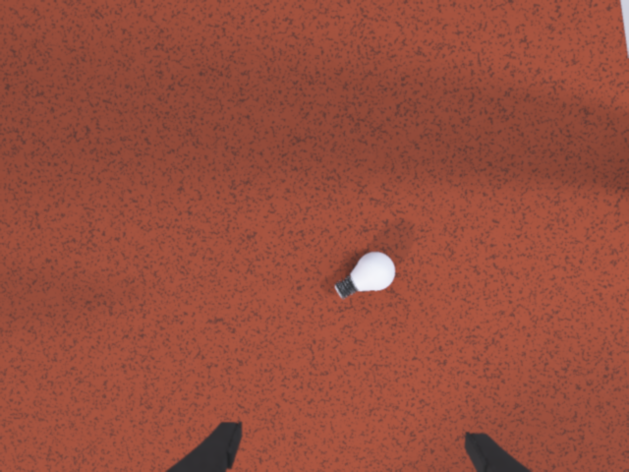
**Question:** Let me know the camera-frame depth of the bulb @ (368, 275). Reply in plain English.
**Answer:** The camera sees the bulb @ (368, 275) at a depth of 12.8 inches.

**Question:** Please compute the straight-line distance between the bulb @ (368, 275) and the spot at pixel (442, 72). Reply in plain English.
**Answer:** Straight-line distance, the bulb @ (368, 275) to the spot at pixel (442, 72): 6.1 inches.

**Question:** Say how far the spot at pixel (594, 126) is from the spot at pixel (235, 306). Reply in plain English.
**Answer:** The real-world distance between the spot at pixel (594, 126) and the spot at pixel (235, 306) is approximately 11.5 inches.

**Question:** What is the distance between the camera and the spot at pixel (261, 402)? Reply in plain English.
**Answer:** In this image, the depth of the spot at pixel (261, 402) is roughly 14.4 inches.

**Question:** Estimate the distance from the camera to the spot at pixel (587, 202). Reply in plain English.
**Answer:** The scene depth at the spot at pixel (587, 202) is 13.3 inches.

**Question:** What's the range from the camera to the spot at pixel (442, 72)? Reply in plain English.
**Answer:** The spot at pixel (442, 72) lies at roughly 13.2 inches from the camera.

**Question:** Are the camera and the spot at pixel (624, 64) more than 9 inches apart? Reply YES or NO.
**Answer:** YES

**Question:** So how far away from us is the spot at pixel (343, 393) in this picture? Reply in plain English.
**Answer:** From where the picture was taken, the spot at pixel (343, 393) is about 14.2 inches away.

